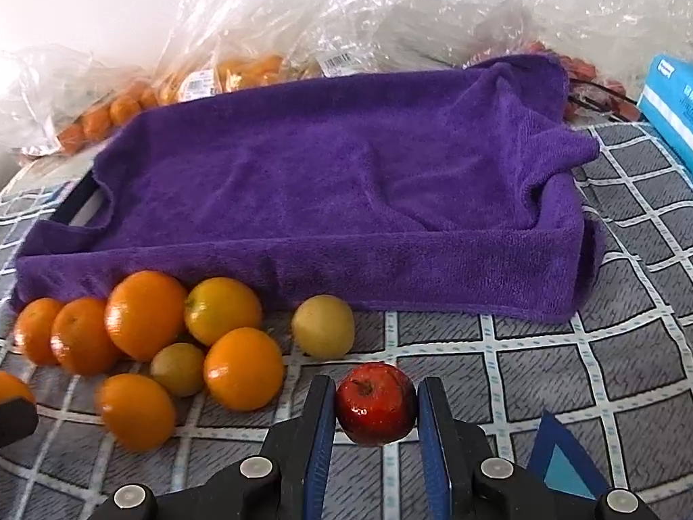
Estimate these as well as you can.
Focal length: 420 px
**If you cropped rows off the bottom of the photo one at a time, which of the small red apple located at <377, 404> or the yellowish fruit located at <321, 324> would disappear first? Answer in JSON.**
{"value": "the small red apple"}

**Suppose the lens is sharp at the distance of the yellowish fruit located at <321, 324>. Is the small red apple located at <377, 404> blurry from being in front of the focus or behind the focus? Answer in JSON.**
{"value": "in front of the focus"}

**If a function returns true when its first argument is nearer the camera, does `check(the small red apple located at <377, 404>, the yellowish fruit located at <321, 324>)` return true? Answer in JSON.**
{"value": "yes"}

